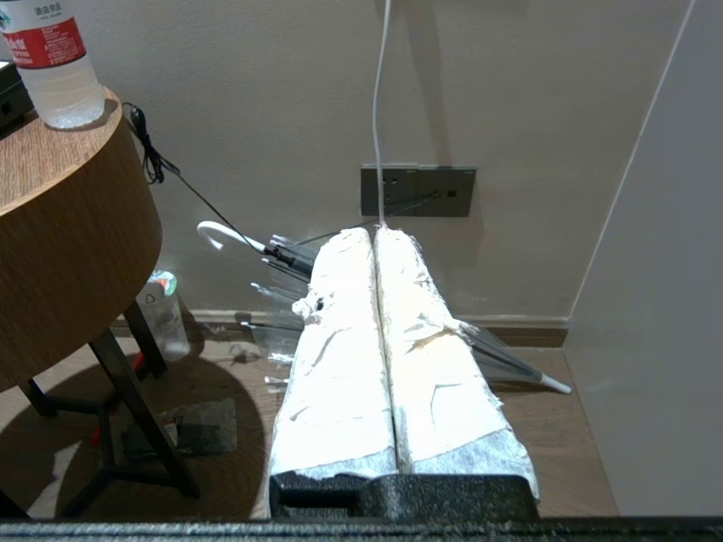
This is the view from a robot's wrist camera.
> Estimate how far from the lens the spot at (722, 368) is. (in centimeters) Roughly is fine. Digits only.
53
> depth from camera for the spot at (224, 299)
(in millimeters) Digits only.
979
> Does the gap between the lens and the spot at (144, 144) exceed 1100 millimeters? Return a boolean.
false
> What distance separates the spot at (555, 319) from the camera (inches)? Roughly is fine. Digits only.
38
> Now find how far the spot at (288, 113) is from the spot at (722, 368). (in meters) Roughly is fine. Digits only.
0.61
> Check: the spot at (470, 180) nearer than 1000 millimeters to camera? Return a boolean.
true
